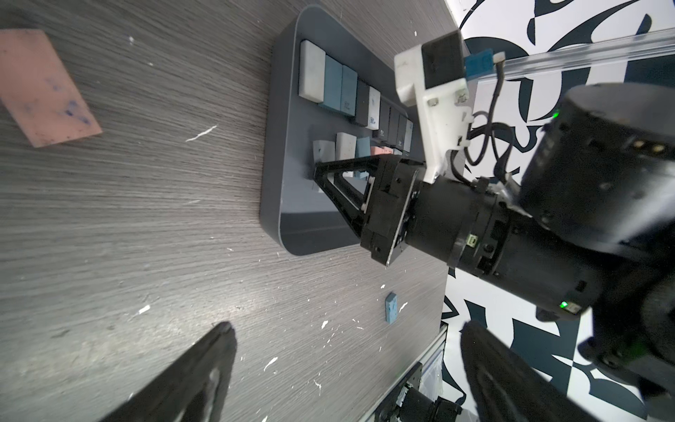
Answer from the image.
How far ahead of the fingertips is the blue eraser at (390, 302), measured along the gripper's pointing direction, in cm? 23.4cm in the pointing direction.
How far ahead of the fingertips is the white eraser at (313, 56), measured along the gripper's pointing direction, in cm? 18.8cm in the pointing direction.
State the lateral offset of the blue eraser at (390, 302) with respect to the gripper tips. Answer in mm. Best guess: 83mm right.
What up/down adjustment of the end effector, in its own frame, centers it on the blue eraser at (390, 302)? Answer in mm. Go 246mm down.
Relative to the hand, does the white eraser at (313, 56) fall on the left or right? Left.
